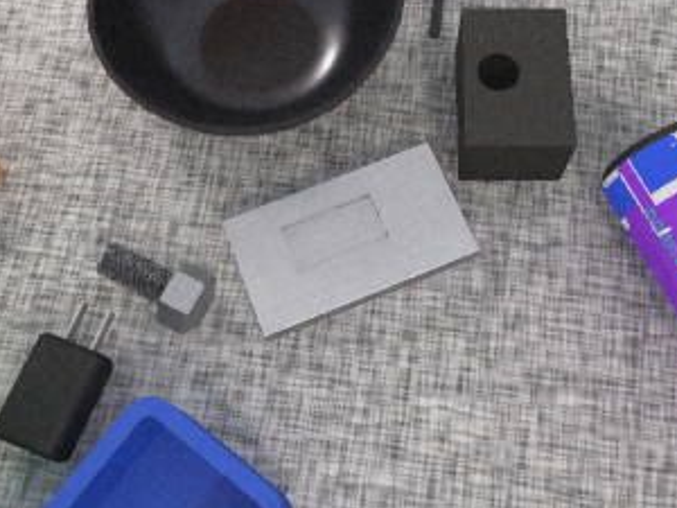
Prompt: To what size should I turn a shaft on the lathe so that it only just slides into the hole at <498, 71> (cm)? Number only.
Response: 2

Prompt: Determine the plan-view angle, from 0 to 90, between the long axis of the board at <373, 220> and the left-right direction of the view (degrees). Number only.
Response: 22

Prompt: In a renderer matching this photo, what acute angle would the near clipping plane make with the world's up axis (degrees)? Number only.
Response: 72

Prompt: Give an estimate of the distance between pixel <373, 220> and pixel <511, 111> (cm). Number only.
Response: 8

